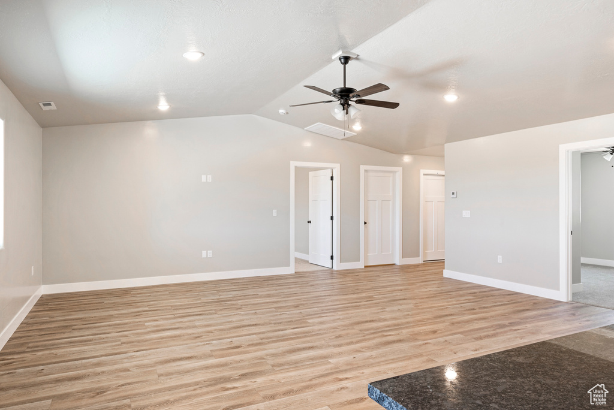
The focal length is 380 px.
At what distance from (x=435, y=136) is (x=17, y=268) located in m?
6.40

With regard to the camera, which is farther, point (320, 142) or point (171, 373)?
point (320, 142)

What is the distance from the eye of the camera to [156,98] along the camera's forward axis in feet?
16.5

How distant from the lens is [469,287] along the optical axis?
627 centimetres

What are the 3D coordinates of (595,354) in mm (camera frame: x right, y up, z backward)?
(827, -429, -1098)

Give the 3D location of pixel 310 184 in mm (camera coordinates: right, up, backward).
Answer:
(77, 482, -8914)

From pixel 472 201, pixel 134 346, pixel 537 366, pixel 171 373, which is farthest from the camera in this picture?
pixel 472 201

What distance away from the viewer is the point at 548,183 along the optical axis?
5.52m

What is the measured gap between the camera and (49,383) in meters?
2.84

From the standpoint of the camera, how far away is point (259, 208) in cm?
723

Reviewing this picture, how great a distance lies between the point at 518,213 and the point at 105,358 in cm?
581

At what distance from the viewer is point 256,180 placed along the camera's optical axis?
721cm

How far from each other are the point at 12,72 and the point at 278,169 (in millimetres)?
4516

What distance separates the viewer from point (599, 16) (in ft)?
9.10

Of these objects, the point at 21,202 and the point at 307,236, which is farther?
the point at 307,236

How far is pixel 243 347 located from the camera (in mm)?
3576

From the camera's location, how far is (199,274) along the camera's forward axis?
678 centimetres

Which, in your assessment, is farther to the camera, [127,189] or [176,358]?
[127,189]

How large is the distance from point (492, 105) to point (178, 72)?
3.89m

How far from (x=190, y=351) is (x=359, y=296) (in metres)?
2.80

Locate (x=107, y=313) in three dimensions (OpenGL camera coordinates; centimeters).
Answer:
(-247, -135, -473)

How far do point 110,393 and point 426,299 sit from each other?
162 inches

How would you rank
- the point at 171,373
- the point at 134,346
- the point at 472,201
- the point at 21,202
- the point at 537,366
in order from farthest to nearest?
the point at 472,201 > the point at 21,202 > the point at 134,346 > the point at 171,373 > the point at 537,366
